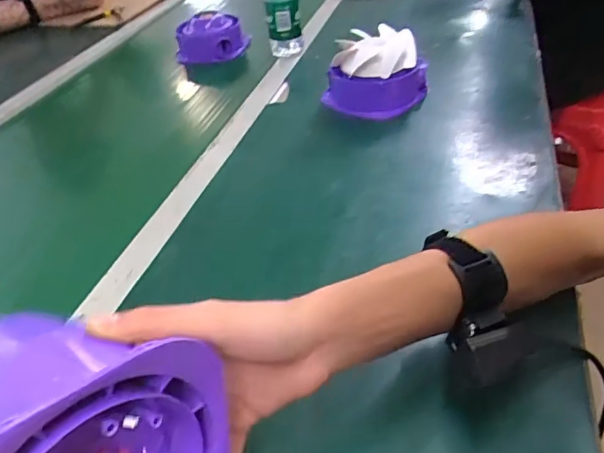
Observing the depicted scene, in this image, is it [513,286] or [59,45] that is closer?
[513,286]

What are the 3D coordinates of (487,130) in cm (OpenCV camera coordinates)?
(23.7, -12.3, 64.6)

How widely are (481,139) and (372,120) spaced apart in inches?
5.86

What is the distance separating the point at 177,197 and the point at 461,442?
0.394 metres

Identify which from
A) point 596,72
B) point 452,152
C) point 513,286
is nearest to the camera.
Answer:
point 513,286

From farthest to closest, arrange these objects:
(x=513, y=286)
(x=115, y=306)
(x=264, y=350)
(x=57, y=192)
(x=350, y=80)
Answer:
1. (x=57, y=192)
2. (x=350, y=80)
3. (x=115, y=306)
4. (x=513, y=286)
5. (x=264, y=350)

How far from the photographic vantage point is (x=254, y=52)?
94.9 cm

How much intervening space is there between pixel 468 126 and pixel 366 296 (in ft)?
1.450

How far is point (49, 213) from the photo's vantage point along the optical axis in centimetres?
187.6

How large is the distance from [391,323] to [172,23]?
3.841 ft

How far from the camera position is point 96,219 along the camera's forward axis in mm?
2005

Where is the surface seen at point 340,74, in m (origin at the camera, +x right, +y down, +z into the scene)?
(0.054, -0.210, 0.702)

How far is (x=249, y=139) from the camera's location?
2.353ft

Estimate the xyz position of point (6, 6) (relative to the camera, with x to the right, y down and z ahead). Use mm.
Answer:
(-654, -488, 1122)

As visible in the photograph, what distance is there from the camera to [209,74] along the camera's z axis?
0.949m

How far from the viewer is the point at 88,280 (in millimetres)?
2136

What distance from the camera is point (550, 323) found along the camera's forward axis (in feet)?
1.265

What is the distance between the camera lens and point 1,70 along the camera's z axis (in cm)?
121.5

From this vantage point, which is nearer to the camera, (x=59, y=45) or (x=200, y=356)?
(x=200, y=356)

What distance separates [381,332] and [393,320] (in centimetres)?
1.1

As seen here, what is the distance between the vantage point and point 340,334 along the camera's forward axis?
0.299 meters

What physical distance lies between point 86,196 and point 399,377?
179.5cm

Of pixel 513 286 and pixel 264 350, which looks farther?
pixel 513 286
